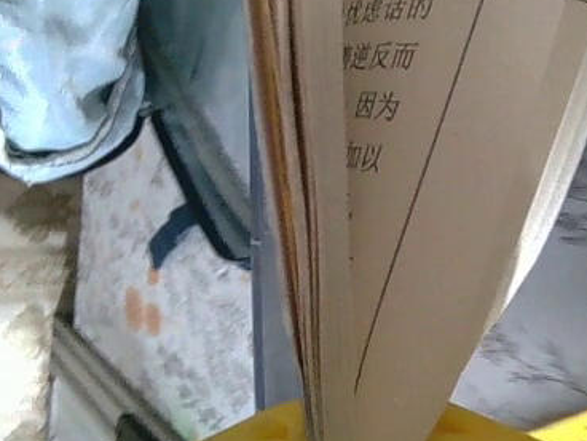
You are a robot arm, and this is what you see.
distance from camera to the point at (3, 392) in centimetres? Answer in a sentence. It's roughly 73.8 cm from the lens.
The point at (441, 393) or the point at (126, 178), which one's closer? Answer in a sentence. Pretty sure it's the point at (441, 393).
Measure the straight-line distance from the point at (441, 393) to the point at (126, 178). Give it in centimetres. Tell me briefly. Roughly 53.6 cm.
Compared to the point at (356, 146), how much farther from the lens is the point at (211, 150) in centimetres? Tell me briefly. Something like 31.1 cm.
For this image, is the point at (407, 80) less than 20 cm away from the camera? yes
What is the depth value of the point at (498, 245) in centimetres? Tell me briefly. Depth: 6.9 cm.
